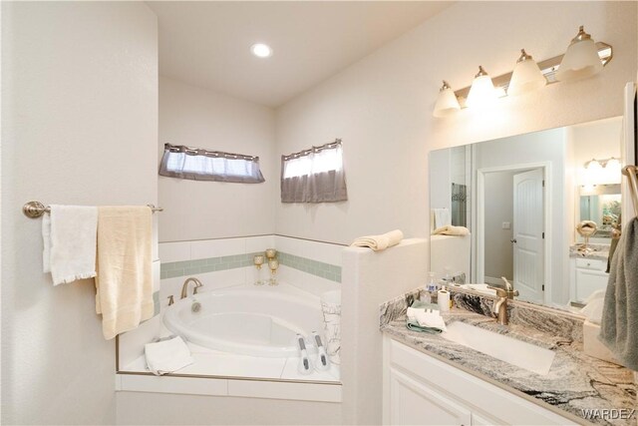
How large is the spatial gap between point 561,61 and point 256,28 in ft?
5.83

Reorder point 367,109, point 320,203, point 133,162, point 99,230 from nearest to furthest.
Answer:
point 99,230 → point 133,162 → point 367,109 → point 320,203

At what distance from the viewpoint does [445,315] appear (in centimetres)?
142

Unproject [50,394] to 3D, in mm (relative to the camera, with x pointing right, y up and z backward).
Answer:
(-1221, -824, -1106)

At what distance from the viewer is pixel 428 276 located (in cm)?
167

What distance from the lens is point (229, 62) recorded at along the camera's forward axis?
2117mm

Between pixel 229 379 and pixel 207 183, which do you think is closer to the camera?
pixel 229 379

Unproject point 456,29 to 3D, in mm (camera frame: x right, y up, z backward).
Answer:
(853, 1142, -1516)

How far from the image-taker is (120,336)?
1.42m

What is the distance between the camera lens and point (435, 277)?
1.63 m

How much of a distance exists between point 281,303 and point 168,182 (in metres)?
1.64

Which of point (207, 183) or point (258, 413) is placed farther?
point (207, 183)

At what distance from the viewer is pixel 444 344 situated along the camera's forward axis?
111cm

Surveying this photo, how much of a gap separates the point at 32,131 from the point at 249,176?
1.91 m

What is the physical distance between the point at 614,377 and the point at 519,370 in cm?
32

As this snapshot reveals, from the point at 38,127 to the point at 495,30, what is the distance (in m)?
2.33

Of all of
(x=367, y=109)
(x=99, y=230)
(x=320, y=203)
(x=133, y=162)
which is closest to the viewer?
(x=99, y=230)

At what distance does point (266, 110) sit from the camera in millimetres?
3045

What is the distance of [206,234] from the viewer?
2629 millimetres

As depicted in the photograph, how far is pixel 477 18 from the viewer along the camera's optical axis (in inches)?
56.3

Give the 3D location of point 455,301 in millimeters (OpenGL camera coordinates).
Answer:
(862, -562, -1542)

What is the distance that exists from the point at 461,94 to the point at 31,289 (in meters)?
2.39

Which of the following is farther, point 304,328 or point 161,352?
point 304,328
